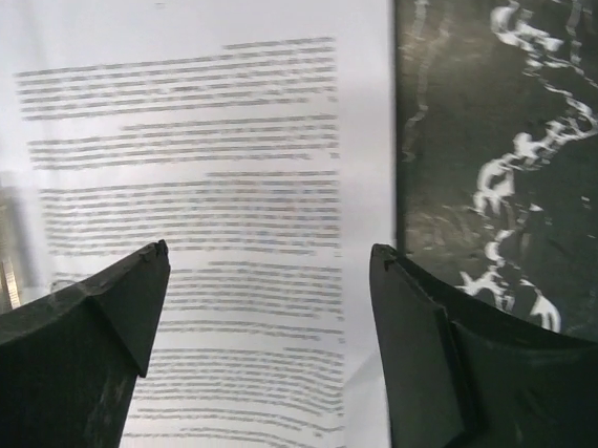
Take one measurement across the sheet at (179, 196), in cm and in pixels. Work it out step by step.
Real size ≈ 20.0 cm
Opposite edges: (19, 196), (393, 196)
Apparent size = 393 - 19 = 374 px
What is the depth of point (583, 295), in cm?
22.3
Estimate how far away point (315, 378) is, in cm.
25.0
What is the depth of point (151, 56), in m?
0.221
